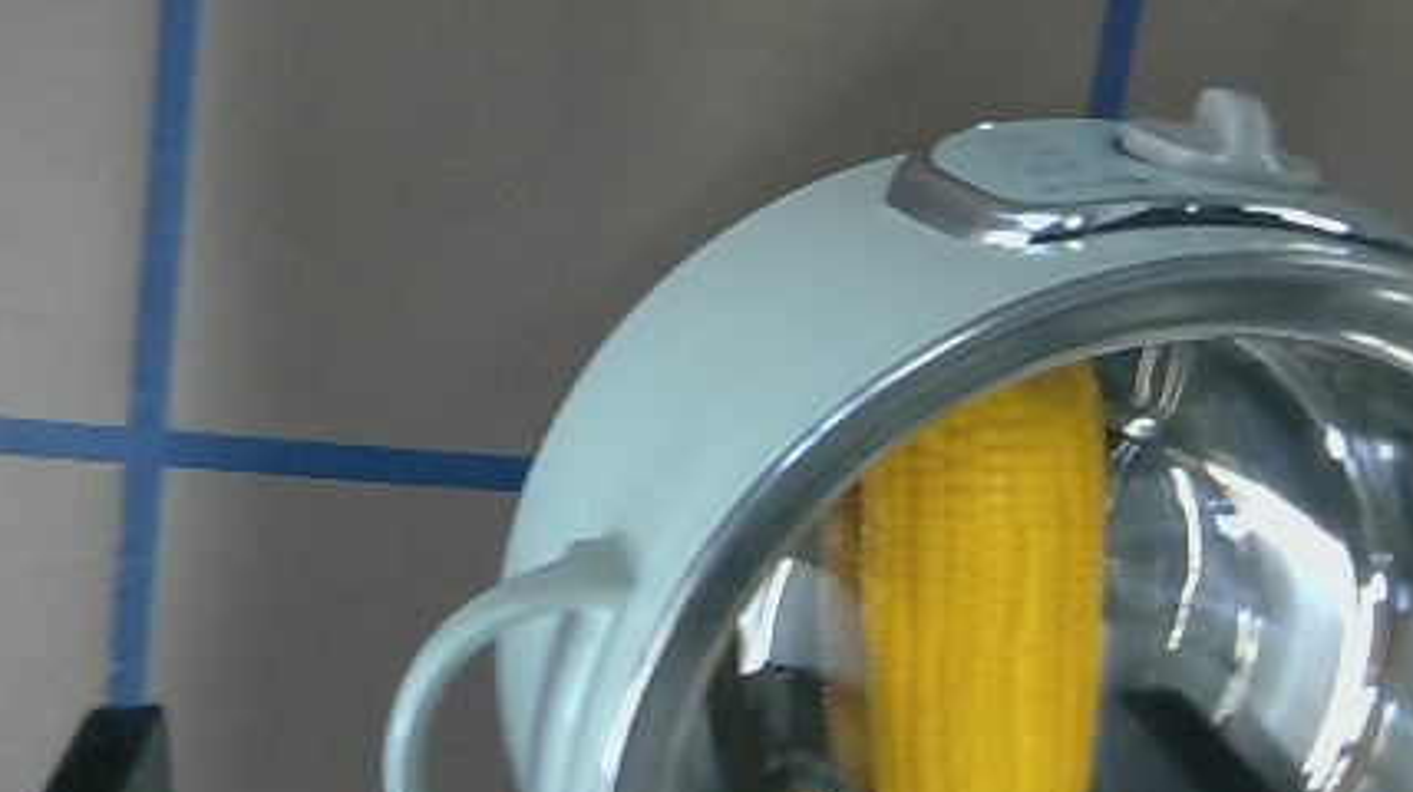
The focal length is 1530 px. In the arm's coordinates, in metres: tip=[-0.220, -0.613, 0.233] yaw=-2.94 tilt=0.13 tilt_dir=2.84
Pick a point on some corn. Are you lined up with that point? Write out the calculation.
Corn: at (992, 645)
Spot straight below the gripper: (452, 263)
Error right in the image ≈ 0.104 m
Error up in the image ≈ -0.064 m
Image right, in the arm's axes = (cos(yaw), sin(yaw)) = (cos(-2.94), sin(-2.94)) = (-0.980, -0.200)
Image up, in the arm's axes = (-sin(yaw), cos(yaw)) = (0.200, -0.980)
Move = error right × image right + error up × image up = 0.104 × (-0.980, -0.200) + (-0.064) × (0.200, -0.980) = (-0.115, 0.042) m
Target = tip + move = (-0.220, -0.613) + (-0.115, 0.042) = (-0.335, -0.571) m
Length of the move = √((-0.115)² + 0.042²) = 0.122 m
Lined up (within 0.02 m)? 0.122 ≥ 0.02, so no
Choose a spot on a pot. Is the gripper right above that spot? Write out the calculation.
Pot: at (760, 348)
Spot straight below the gripper: (452, 263)
Error right in the image ≈ 0.047 m
Error up in the image ≈ 0.009 m (measured parallel to the ground, though from here the point appears below the landing spot)
Image right, in the arm's axes = (cos(yaw), sin(yaw)) = (cos(-2.94), sin(-2.94)) = (-0.980, -0.200)
Image up, in the arm's axes = (-sin(yaw), cos(yaw)) = (0.200, -0.980)
Move = error right × image right + error up × image up = 0.047 × (-0.980, -0.200) + 0.009 × (0.200, -0.980) = (-0.044, -0.018) m
Target = tip + move = (-0.220, -0.613) + (-0.044, -0.018) = (-0.264, -0.631) m
Length of the move = √((-0.044)² + (-0.018)²) = 0.048 m
Lined up (within 0.02 m)? 0.048 ≥ 0.02, so no
